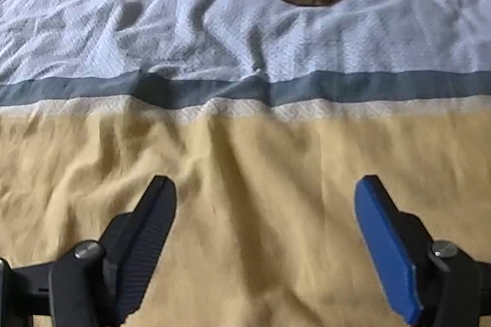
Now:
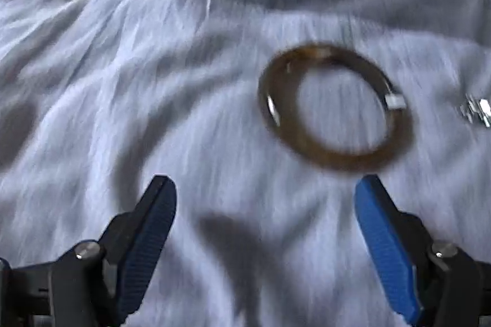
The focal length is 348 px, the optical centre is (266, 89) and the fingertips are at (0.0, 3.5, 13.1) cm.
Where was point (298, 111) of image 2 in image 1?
out of view
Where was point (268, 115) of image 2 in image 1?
out of view
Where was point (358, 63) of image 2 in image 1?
out of view
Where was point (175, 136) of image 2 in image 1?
out of view
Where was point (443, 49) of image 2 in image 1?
out of view
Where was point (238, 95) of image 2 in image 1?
out of view
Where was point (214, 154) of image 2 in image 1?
[240, 3]
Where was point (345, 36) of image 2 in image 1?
out of view
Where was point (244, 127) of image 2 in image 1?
out of view
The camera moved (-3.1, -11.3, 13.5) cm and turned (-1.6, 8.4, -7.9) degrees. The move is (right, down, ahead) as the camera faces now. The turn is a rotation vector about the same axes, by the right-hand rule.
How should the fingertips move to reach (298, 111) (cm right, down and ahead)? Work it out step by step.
In image 1: out of view, so can't triangulate
Depth by eye ≈ 16.5 cm
Right of the camera = (x − centre x) × depth / focal length = (298 − 266) × 16.5 / 348 = 1.5 cm
Down from the camera = (y − centre y) × depth / focal length = (111 − 89) × 16.5 / 348 = 1.0 cm
Offset = (right, down, depth) − fingertips = (1.5, 1.0, 16.5) − (0.0, 3.5, 13.1) = (1.5, -2.5, 3.4) cm
If I closed now, would that point be between the fingertips? no
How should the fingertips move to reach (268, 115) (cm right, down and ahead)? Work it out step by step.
In image 1: out of view, so can't triangulate
Depth by eye ≈ 16.1 cm
Right of the camera = (x − centre x) × depth / focal length = (268 − 266) × 16.1 / 348 = 0.1 cm
Down from the camera = (y − centre y) × depth / focal length = (115 − 89) × 16.1 / 348 = 1.2 cm
Offset = (right, down, depth) − fingertips = (0.1, 1.2, 16.1) − (0.0, 3.5, 13.1) = (0.1, -2.3, 3.0) cm
If I closed now, would that point be between the fingertips? no
